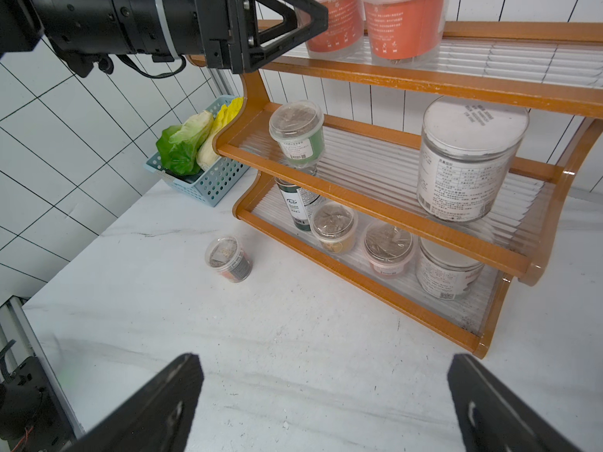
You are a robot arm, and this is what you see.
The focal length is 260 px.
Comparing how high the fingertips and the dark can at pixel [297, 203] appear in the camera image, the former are lower.
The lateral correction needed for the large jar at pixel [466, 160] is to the right.
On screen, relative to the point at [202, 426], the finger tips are higher.
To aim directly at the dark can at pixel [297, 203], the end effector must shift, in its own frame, down.
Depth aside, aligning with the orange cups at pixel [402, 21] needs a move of 6.0 centimeters right and 12.6 centimeters up.
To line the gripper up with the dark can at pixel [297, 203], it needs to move 5.1 centimeters left.
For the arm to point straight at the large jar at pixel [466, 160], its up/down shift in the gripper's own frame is 3.0 centimeters up.
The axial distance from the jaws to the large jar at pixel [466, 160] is 16.1 centimeters.
